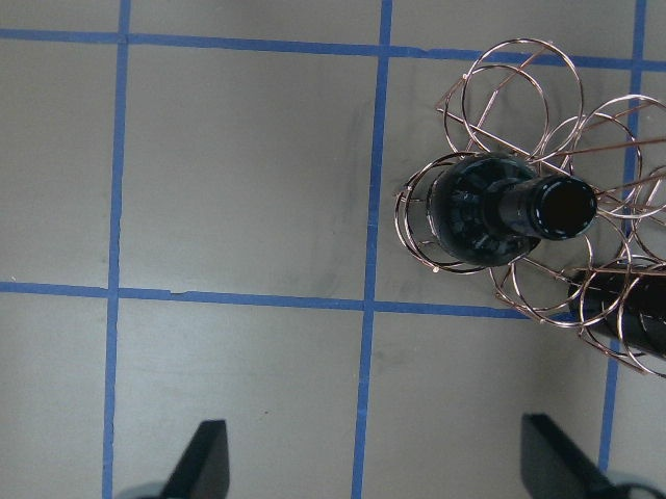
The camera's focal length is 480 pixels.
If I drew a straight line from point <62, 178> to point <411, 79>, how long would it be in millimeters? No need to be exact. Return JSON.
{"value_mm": 341}
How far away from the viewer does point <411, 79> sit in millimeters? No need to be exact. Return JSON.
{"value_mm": 447}
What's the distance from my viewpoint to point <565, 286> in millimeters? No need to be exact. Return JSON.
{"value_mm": 457}
